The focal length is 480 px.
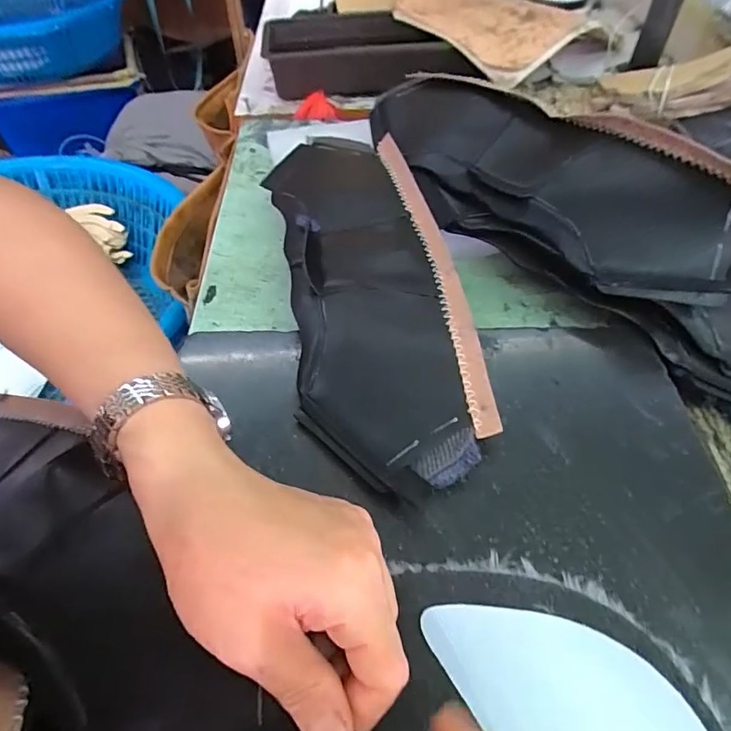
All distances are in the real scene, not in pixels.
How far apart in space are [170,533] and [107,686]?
0.084m

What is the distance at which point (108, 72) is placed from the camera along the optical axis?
1.319m

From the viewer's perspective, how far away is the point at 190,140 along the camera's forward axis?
0.992 metres

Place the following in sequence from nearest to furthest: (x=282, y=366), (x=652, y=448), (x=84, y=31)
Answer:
(x=652, y=448)
(x=282, y=366)
(x=84, y=31)

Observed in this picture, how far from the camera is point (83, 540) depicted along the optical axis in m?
0.225

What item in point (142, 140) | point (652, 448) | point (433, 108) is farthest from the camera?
point (142, 140)

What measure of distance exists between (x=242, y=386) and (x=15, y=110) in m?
1.425

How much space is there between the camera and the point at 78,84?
3.975ft

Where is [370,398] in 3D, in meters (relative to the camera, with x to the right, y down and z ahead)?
(0.003, 0.019, 0.268)

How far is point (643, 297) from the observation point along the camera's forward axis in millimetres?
299

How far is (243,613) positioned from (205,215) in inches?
19.83

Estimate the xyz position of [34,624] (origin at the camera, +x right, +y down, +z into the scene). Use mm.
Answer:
(-138, 108, 199)

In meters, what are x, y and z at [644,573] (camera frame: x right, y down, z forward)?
(0.133, 0.099, 0.224)

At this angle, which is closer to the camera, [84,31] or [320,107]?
[320,107]

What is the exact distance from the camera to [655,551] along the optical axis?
230mm

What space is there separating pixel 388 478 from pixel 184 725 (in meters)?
0.128

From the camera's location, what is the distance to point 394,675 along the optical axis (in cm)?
15.8

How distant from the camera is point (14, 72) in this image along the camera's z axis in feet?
3.799

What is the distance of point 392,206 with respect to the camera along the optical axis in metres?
0.373

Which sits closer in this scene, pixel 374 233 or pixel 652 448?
pixel 652 448

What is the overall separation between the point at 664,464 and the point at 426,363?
13.9 centimetres

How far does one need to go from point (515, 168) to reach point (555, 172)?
0.092 ft

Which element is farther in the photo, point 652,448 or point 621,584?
point 652,448
